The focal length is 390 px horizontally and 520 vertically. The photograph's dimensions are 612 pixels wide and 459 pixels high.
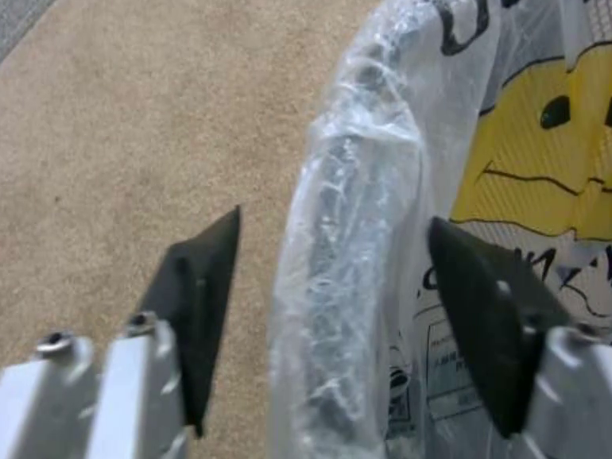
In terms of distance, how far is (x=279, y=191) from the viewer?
404mm

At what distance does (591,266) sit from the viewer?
0.190 m

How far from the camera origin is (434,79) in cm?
12.8

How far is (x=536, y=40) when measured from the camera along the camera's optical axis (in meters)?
0.150

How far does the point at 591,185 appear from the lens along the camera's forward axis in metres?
0.180

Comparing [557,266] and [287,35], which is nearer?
[557,266]

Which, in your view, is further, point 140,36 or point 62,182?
point 140,36

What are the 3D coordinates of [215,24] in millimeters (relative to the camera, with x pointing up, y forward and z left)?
(212, 531, 123)

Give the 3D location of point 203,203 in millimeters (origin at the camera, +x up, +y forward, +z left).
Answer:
(20, 400, 106)

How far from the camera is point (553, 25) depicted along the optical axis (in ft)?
0.494

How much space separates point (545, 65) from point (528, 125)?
1.9 cm

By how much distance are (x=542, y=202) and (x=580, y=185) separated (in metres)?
0.017

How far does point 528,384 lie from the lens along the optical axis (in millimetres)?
83

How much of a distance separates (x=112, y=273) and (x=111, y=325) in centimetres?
4.2

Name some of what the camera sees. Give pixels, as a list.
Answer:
- clear plastic bag (558, 155)

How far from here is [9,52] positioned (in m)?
0.532

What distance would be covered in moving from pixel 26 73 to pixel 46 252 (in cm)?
23.9

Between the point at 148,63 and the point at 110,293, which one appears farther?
the point at 148,63
